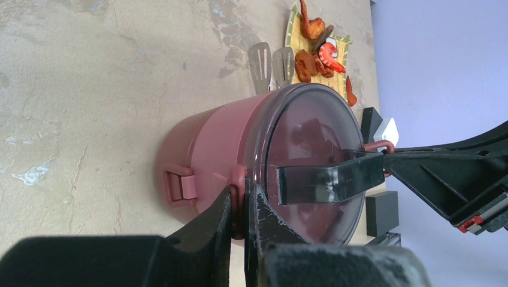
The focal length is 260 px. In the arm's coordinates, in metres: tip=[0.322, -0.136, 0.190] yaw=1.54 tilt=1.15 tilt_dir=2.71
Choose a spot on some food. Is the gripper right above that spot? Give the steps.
Food: pixel (327, 50)
Spot straight below the gripper: (185, 187)
Error right in the image ≈ 0.322 m
Error up in the image ≈ 0.269 m
Image right, in the arm's axes = (cos(yaw), sin(yaw)) = (cos(1.54), sin(1.54)) = (0.031, 1.000)
Image up, in the arm's axes = (-sin(yaw), cos(yaw)) = (-1.000, 0.031)
Move = error right * image right + error up * image up = 0.322 * (0.031, 1.000) + 0.269 * (-1.000, 0.031) = (-0.259, 0.330) m
Goal = tip + move = (0.322, -0.136) + (-0.259, 0.330) = (0.063, 0.194) m
Distance to move = sqrt((-0.259)^2 + 0.330^2) = 0.420 m
Lined up (within 0.02 m)? 0.420 >= 0.02, so no
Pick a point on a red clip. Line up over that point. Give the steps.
Red clip: pixel (477, 219)
Spot straight below the gripper: (185, 187)
Error right in the image ≈ 0.196 m
Error up in the image ≈ -0.026 m
Image right, in the arm's axes = (cos(yaw), sin(yaw)) = (cos(1.54), sin(1.54)) = (0.031, 1.000)
Image up, in the arm's axes = (-sin(yaw), cos(yaw)) = (-1.000, 0.031)
Move = error right * image right + error up * image up = 0.196 * (0.031, 1.000) + (-0.026) * (-1.000, 0.031) = (0.032, 0.195) m
Goal = tip + move = (0.322, -0.136) + (0.032, 0.195) = (0.354, 0.059) m
Distance to move = sqrt(0.032^2 + 0.195^2) = 0.198 m
Lined up to begin with (within 0.02 m)? 0.198 >= 0.02, so no
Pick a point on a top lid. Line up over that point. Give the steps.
Top lid: pixel (305, 130)
Spot straight below the gripper: (185, 187)
Error right in the image ≈ 0.065 m
Error up in the image ≈ 0.045 m
Image right, in the arm's axes = (cos(yaw), sin(yaw)) = (cos(1.54), sin(1.54)) = (0.031, 1.000)
Image up, in the arm's axes = (-sin(yaw), cos(yaw)) = (-1.000, 0.031)
Move = error right * image right + error up * image up = 0.065 * (0.031, 1.000) + 0.045 * (-1.000, 0.031) = (-0.043, 0.066) m
Goal = tip + move = (0.322, -0.136) + (-0.043, 0.066) = (0.279, -0.070) m
Distance to move = sqrt((-0.043)^2 + 0.066^2) = 0.079 m
Lined up to begin with (within 0.02 m)? 0.079 >= 0.02, so no
